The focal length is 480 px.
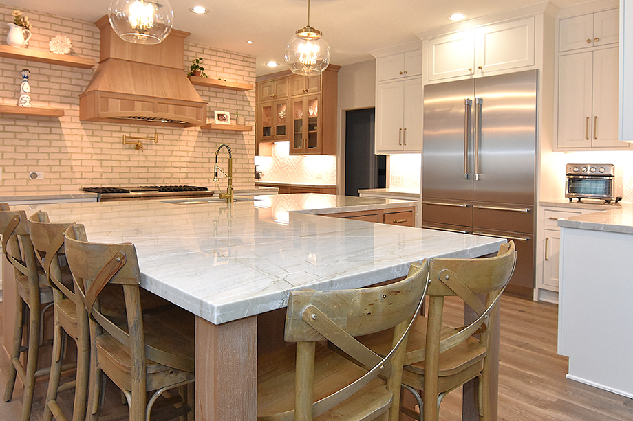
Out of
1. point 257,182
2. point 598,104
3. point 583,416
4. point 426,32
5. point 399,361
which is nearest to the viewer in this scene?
point 399,361

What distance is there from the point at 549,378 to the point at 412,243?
151cm

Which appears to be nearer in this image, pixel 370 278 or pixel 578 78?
pixel 370 278

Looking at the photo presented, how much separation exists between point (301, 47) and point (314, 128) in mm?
3710

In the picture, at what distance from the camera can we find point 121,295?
192 cm

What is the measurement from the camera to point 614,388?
8.42 ft

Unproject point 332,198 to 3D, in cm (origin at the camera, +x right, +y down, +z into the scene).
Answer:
(14, -11, 426)

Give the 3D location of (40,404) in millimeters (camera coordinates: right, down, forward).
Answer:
(-1352, 953, 2313)

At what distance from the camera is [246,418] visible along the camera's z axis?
104 cm

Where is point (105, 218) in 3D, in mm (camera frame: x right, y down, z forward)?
(-1099, 43, 2476)

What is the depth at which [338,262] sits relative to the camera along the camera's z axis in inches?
56.3

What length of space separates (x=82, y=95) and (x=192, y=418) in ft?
13.7

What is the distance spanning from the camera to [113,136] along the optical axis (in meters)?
5.28

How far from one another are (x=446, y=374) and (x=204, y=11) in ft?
14.1

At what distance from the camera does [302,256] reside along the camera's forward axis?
1.52 metres

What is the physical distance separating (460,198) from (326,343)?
11.8ft

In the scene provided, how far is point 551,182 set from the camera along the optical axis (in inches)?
182

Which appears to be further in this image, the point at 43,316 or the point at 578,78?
the point at 578,78

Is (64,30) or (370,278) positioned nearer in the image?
(370,278)

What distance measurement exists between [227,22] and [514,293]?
3.95 metres

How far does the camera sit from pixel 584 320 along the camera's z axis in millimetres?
2683

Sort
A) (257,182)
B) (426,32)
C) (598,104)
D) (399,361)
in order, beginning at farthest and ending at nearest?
(257,182)
(426,32)
(598,104)
(399,361)

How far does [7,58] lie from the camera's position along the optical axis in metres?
4.52
